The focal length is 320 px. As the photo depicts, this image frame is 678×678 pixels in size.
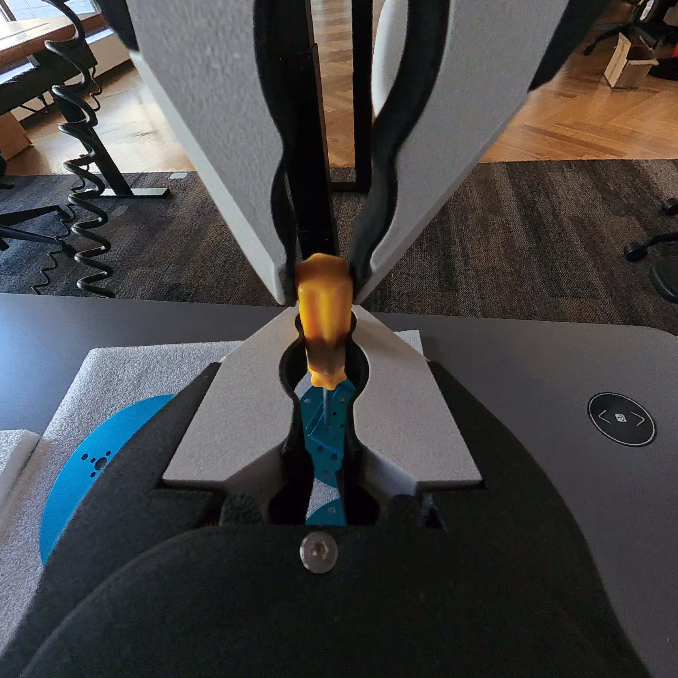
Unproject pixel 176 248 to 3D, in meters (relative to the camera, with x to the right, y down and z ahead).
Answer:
(-0.787, -0.443, 1.497)

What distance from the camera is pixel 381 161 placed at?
67 millimetres

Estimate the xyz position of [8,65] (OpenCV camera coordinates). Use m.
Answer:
(-1.137, -0.945, 1.028)

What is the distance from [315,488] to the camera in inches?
7.62

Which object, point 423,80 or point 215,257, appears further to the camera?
point 215,257

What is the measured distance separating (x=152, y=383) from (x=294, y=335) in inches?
7.67

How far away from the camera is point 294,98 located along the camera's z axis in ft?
1.545

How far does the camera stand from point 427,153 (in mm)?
62

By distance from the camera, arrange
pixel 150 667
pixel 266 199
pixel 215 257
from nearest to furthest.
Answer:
1. pixel 150 667
2. pixel 266 199
3. pixel 215 257

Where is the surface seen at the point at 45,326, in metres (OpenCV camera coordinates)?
(-0.282, -0.013, 0.295)

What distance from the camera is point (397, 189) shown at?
66mm

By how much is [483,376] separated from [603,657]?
19.7cm

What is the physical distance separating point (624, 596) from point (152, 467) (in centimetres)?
21.7

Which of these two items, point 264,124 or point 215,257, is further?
point 215,257

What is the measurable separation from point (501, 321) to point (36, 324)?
0.423 metres

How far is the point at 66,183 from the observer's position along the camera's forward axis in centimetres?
200.5

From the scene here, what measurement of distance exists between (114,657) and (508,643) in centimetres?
5.1

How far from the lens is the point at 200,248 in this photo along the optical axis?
1.481m

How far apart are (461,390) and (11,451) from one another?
0.947 feet

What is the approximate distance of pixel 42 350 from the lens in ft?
0.914

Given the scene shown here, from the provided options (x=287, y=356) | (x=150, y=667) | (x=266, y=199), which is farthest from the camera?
(x=287, y=356)

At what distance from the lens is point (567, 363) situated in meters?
0.230

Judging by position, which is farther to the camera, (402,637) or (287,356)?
(287,356)
